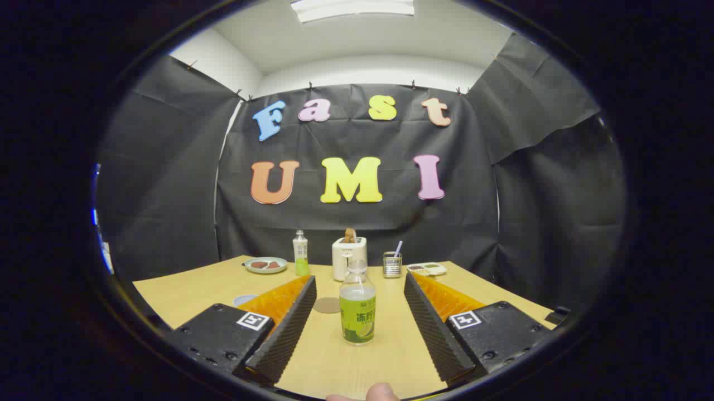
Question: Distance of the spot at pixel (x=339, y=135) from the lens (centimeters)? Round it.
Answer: 102cm.

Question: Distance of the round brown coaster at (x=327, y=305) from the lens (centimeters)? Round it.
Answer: 41cm.

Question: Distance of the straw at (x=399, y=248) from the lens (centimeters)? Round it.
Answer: 70cm.

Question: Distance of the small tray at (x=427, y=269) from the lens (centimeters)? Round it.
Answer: 66cm.

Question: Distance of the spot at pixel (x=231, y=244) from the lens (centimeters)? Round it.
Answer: 91cm.

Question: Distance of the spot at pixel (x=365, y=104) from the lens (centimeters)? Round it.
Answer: 105cm.

